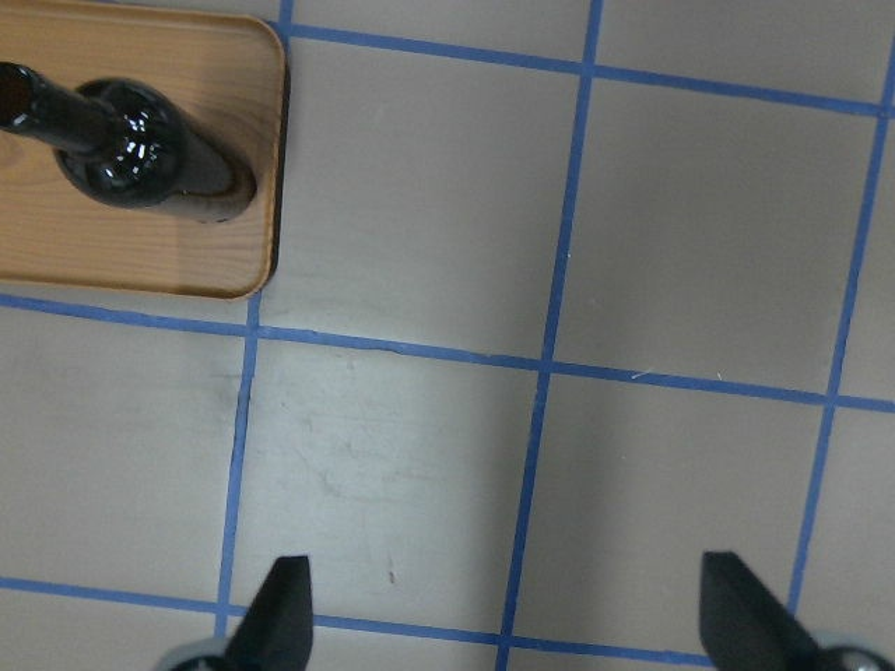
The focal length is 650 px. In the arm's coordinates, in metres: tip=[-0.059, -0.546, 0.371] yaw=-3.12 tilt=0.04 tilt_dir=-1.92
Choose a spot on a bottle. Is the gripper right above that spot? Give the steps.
Bottle: at (127, 147)
Where the gripper would land: (461, 374)
Offset right in the image ~ -0.175 m
Offset up in the image ~ 0.146 m
Image right, in the arm's axes = (cos(yaw), sin(yaw)) = (cos(-3.12), sin(-3.12)) = (-1.000, -0.022)
Image up, in the arm's axes = (-sin(yaw), cos(yaw)) = (0.022, -1.000)
Move = offset right * image right + offset up * image up = -0.175 * (-1.000, -0.022) + 0.146 * (0.022, -1.000) = (0.178, -0.142) m
Goal = tip + move = (-0.059, -0.546) + (0.178, -0.142) = (0.119, -0.688) m
Length of the move = sqrt(0.178**2 + (-0.142)**2) = 0.228 m
Lined up (within 0.02 m)? 0.228 >= 0.02, so no
